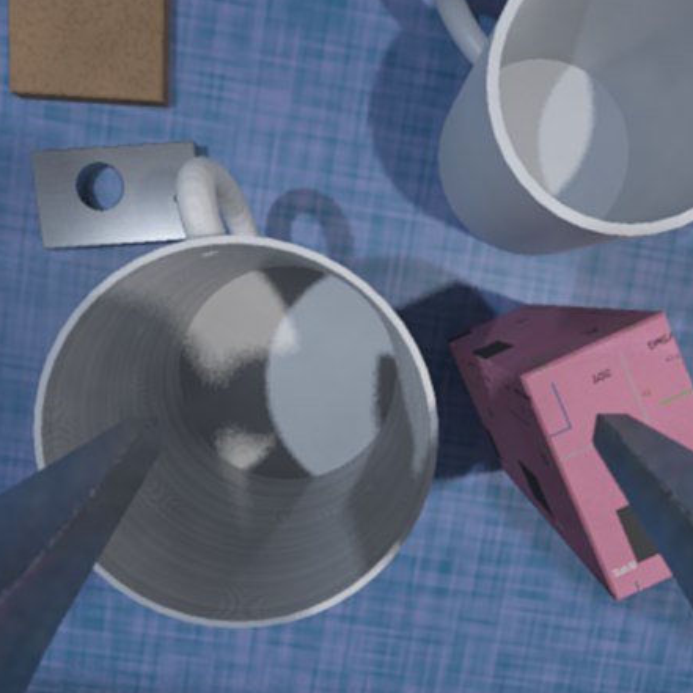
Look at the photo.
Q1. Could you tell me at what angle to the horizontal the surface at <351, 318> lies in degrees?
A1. 0°

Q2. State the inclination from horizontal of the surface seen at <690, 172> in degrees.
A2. 90°

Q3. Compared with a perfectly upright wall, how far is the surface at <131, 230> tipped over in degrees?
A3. 90°

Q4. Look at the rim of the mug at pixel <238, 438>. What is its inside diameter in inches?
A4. 3.6 inches

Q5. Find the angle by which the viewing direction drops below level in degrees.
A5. 84°

